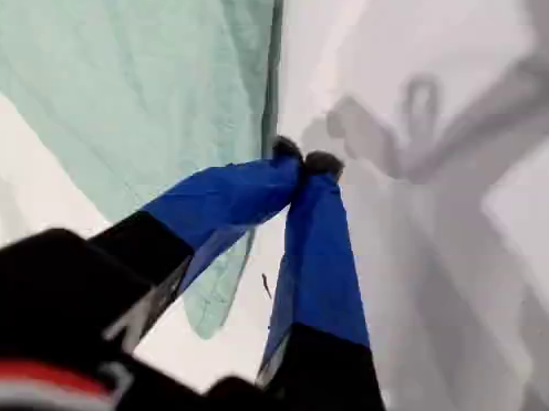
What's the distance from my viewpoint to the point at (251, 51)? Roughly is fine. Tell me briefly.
From where the picture was taken, the point at (251, 51) is about 19 cm away.

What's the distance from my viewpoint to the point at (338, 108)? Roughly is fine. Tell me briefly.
From where the picture was taken, the point at (338, 108) is about 17 cm away.

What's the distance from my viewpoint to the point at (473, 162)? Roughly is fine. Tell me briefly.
From where the picture was taken, the point at (473, 162) is about 15 cm away.

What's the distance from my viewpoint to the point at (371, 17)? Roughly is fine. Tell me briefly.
From where the picture was taken, the point at (371, 17) is about 15 cm away.

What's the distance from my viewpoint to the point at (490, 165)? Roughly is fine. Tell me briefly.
From where the picture was taken, the point at (490, 165) is about 14 cm away.

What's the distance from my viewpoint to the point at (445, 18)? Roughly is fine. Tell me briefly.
From where the picture was taken, the point at (445, 18) is about 14 cm away.

